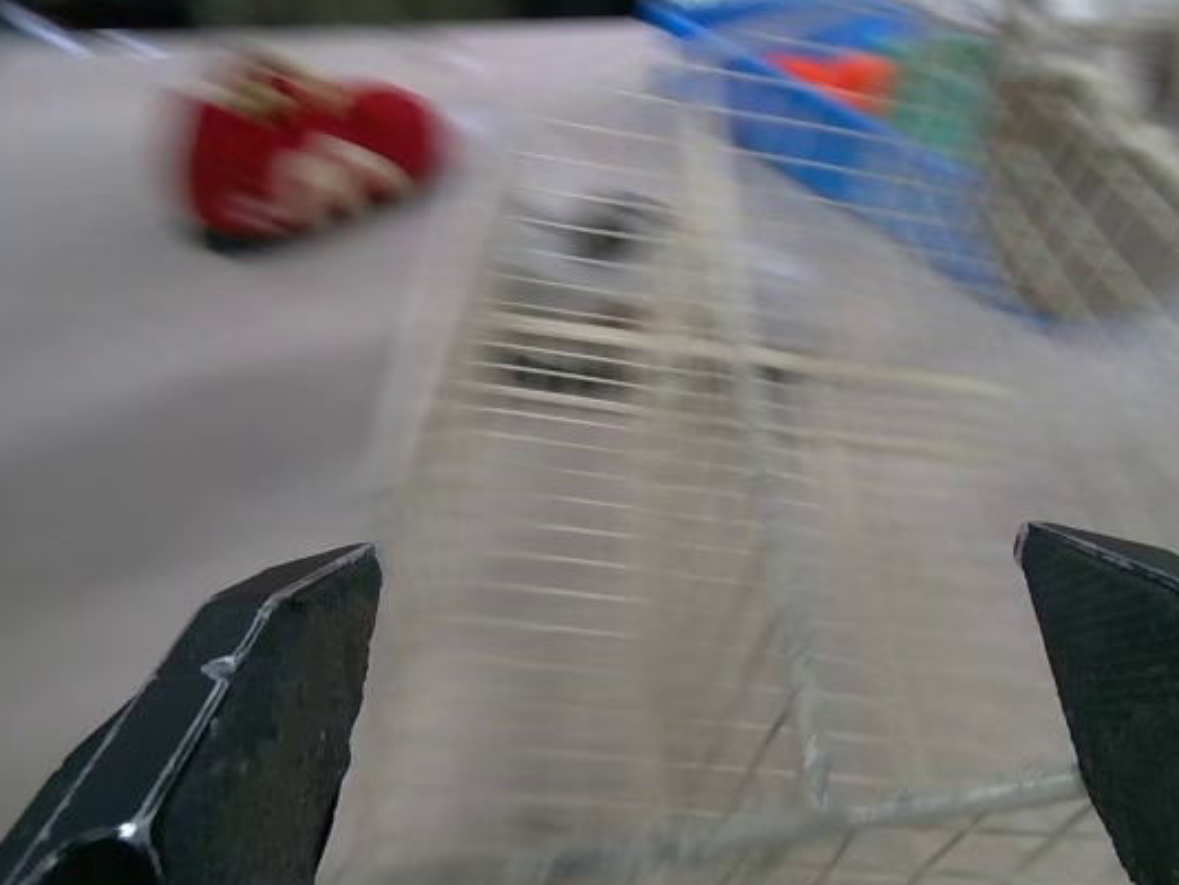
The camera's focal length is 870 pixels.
Would the red shoe go between two walls 3 cm apart? no
how big is the red shoe lengthwise
Give it in centimeters. Just the number. 12.5
